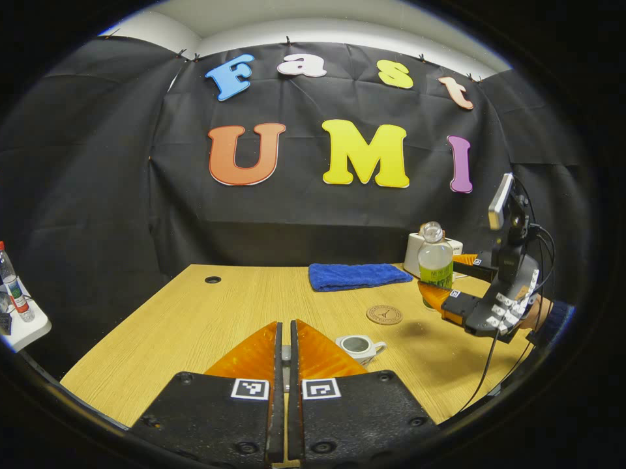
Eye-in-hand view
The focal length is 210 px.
Input: what depth is the spot at pixel [278, 123] at
(in inches)
Output: 27 inches
Input: what depth is the spot at pixel [247, 156] at
(in inches)
Output: 27 inches
Input: what depth is the spot at pixel [405, 223] at
(in inches)
Output: 29 inches
Input: what depth is the spot at pixel [376, 368] at
(in inches)
Output: 10 inches
